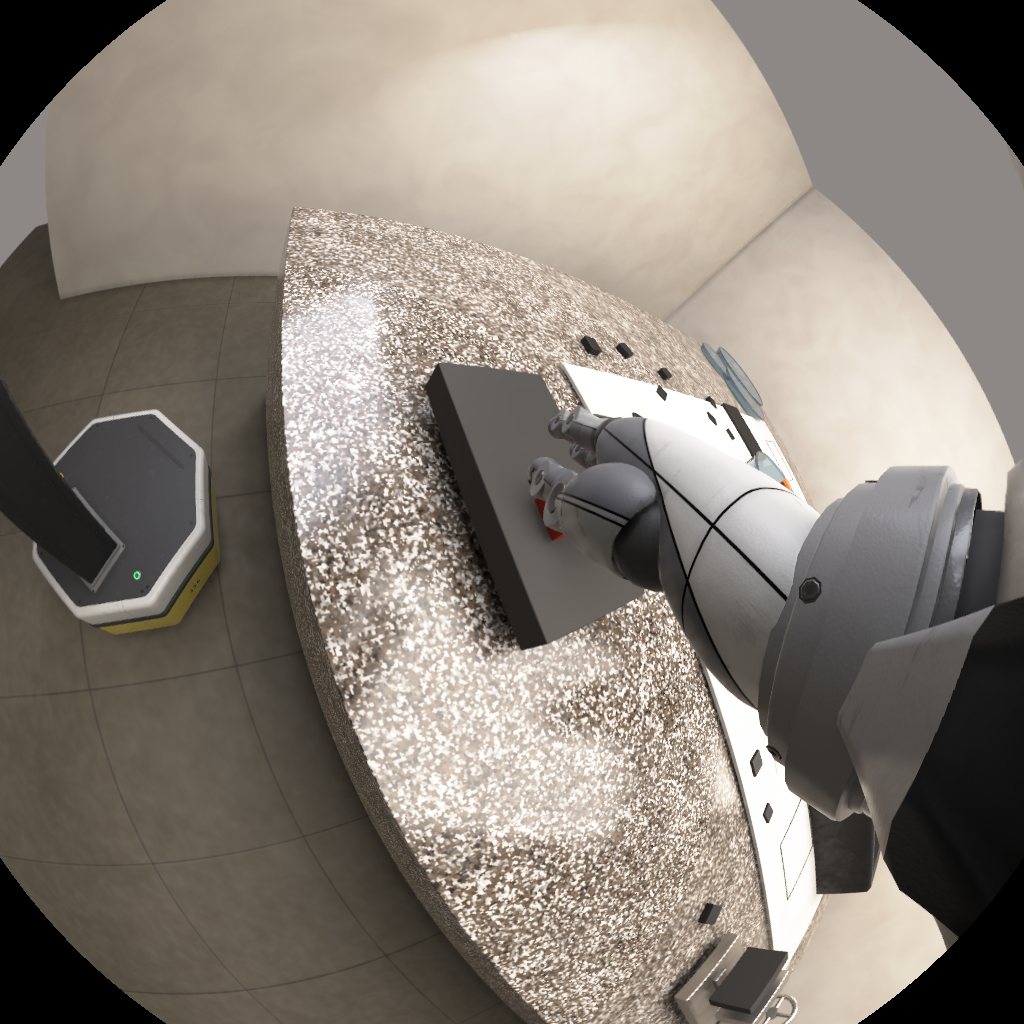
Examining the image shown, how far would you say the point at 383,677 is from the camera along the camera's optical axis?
325mm

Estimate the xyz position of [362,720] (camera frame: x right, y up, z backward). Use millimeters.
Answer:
(-141, -197, -294)

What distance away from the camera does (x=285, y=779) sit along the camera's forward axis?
66.4 cm

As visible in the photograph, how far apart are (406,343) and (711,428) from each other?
3.350ft

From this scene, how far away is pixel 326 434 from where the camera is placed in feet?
1.328

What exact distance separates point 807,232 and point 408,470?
344.5 centimetres

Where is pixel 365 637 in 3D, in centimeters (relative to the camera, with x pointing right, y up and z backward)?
(-14.4, -12.4, -33.4)

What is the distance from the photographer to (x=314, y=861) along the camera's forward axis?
0.573 m

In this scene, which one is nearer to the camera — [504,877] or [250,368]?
[504,877]

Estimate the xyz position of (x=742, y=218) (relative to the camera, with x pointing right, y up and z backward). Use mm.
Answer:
(1745, 2222, -1806)

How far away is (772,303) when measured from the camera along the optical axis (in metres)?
2.092

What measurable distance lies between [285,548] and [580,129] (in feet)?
7.013

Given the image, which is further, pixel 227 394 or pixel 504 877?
pixel 227 394

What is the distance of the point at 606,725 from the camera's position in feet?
1.403

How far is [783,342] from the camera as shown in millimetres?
2113

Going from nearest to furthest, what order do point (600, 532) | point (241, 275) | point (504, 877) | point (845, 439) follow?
point (600, 532)
point (504, 877)
point (241, 275)
point (845, 439)

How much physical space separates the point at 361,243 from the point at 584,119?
5.025 feet

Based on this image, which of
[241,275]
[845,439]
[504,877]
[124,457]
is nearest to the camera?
[504,877]

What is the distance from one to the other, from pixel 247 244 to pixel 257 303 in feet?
1.085

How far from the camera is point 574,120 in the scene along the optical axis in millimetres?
1049

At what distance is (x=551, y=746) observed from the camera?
1.238ft

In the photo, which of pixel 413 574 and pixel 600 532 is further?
pixel 413 574

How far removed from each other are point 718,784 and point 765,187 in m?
3.361
